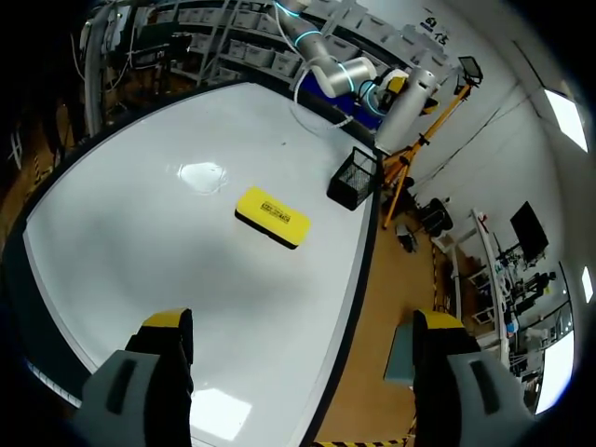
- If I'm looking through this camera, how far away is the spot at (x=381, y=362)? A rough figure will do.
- 103 centimetres
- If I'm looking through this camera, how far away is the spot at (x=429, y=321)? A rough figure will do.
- 7 centimetres
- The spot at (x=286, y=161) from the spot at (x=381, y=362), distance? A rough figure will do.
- 136 centimetres
